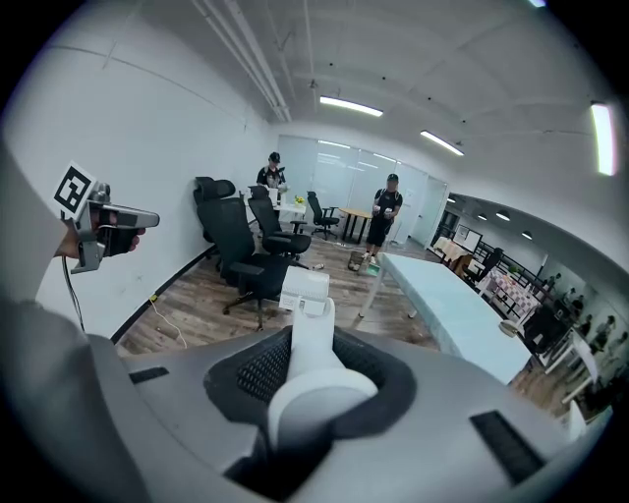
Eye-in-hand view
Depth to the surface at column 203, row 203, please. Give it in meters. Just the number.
0.865

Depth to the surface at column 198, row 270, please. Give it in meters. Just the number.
1.647

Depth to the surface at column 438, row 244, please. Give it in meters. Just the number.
3.028

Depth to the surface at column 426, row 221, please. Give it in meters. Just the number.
4.359

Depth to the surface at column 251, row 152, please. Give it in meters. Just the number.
2.567

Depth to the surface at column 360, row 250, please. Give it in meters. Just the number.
3.226

